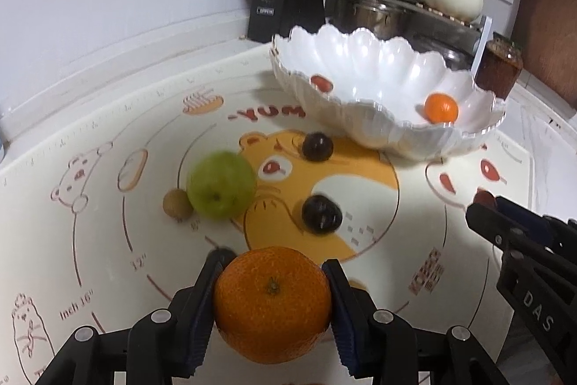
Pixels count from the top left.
Pulled directly away from the camera, would the big orange at (273, 305) lead the way ahead of the green apple at (221, 185)?
A) no
B) yes
A) no
Would the green apple at (221, 185) need a longer hook than the big orange at (273, 305) to pull it in to the camera?
A) no
B) yes
B) yes
If objects were handed over in order from the top of the image to the bottom, which of the green apple at (221, 185) or the big orange at (273, 305) would be handed over first?
A) the big orange
B) the green apple
B) the green apple
